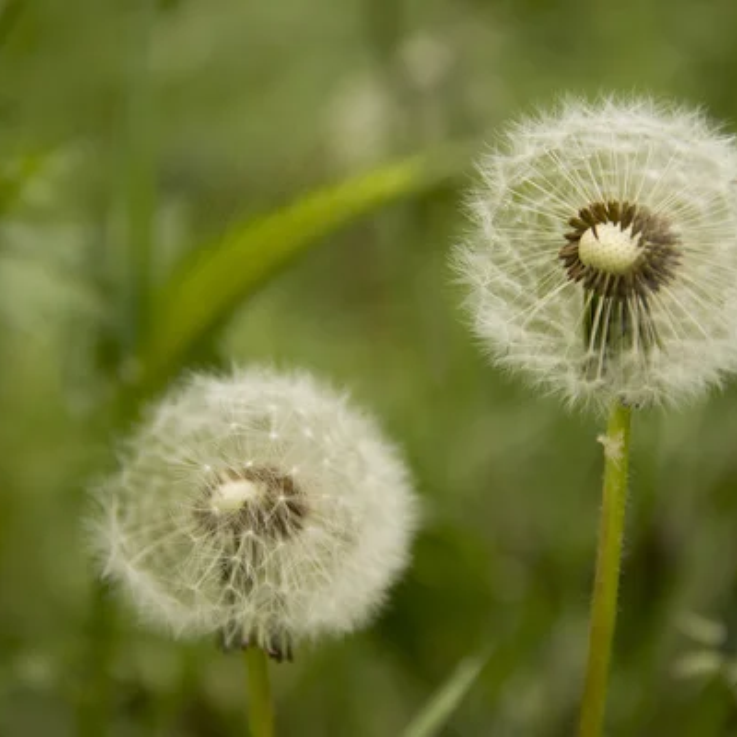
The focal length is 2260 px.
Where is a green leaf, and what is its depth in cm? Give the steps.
Pixel: (260, 262)
Endpoints: (142, 350), (422, 159)
Size in the image = sqrt((422 - 142)^2 + (350 - 159)^2) = 339 px
Real size ≈ 5.5 cm
Distance from the camera = focal length * real size / size in the image = 2260 * 5.5 / 339 = 36.7 cm
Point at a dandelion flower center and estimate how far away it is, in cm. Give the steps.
Pixel: (620, 249)
Endpoints: (564, 238), (678, 258)
Size in the image = sqrt((678 - 564)^2 + (258 - 238)^2) = 116 px
Real size ≈ 1.5 cm
Distance from the camera = focal length * real size / size in the image = 2260 * 1.5 / 116 = 29.2 cm
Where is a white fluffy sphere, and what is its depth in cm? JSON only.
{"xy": [625, 255], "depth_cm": 28.6}
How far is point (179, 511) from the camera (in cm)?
30.6
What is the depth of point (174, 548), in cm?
30.6
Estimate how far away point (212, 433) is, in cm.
31.2
